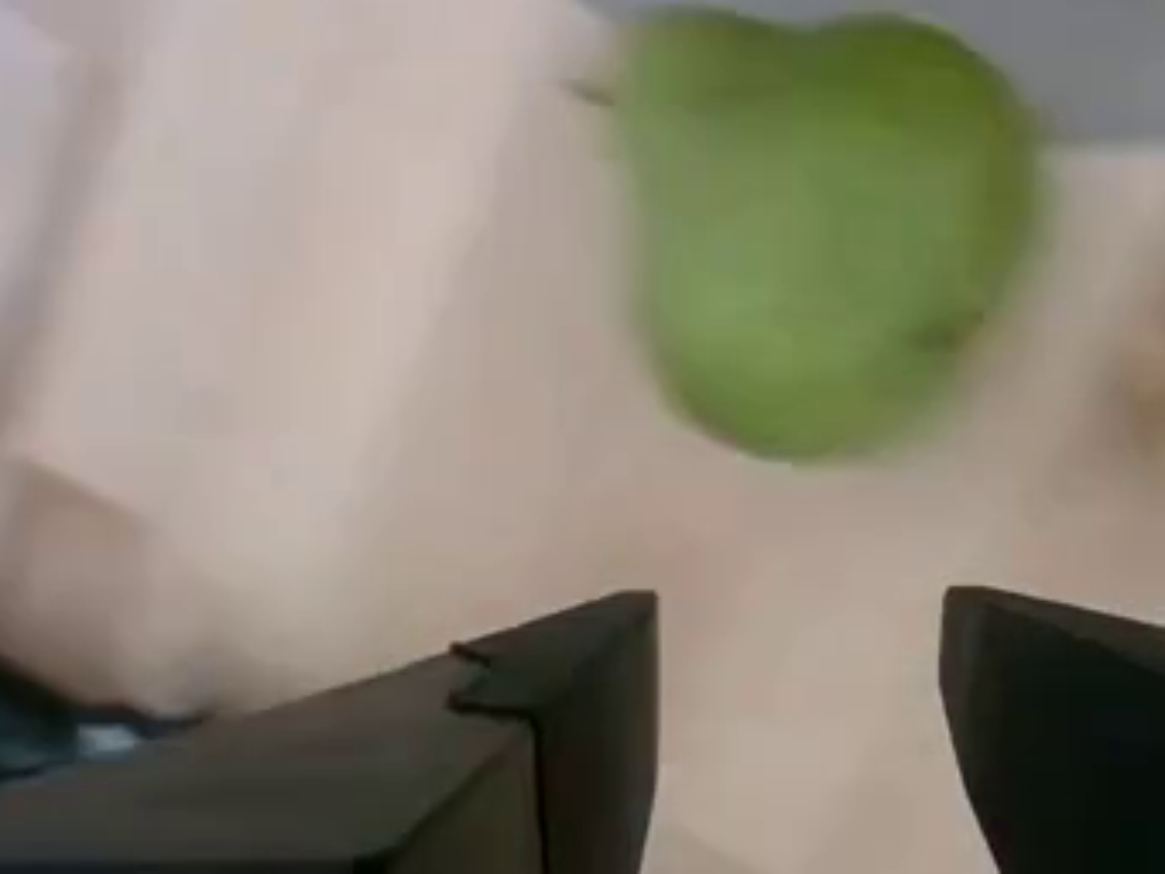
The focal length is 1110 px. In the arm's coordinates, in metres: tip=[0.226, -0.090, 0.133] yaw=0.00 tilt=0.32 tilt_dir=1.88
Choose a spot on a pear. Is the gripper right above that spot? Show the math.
Pear: pixel (820, 227)
Going straight down, the gripper lands at: (804, 513)
Offset right in the picture: about 0.003 m
Offset up in the picture: about 0.054 m
Picture right, in the arm's axes = (cos(yaw), sin(yaw)) = (cos(0.00), sin(0.00)) = (1.000, 0.000)
Picture up, in the arm's axes = (-sin(yaw), cos(yaw)) = (0.000, 1.000)
Move = offset right * picture right + offset up * picture up = 0.003 * (1.000, 0.000) + 0.054 * (0.000, 1.000) = (0.003, 0.054) m
Goal = tip + move = (0.226, -0.090) + (0.003, 0.054) = (0.229, -0.036) m
Distance to move = sqrt(0.003^2 + 0.054^2) = 0.054 m
Lined up (within 0.02 m)? 0.054 >= 0.02, so no
